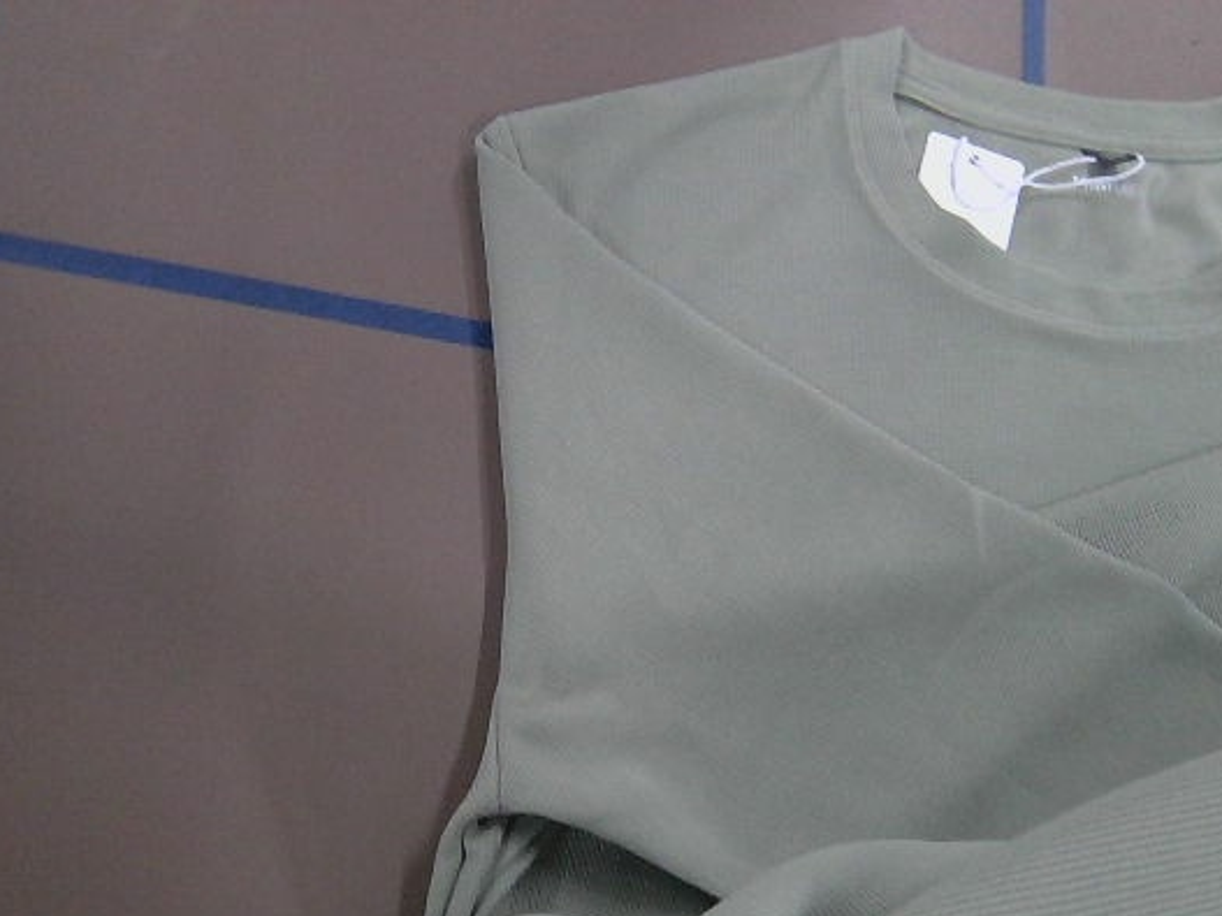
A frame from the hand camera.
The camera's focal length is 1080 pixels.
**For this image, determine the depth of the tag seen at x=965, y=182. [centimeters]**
41.8 cm

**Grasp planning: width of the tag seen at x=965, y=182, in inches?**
1.6 in

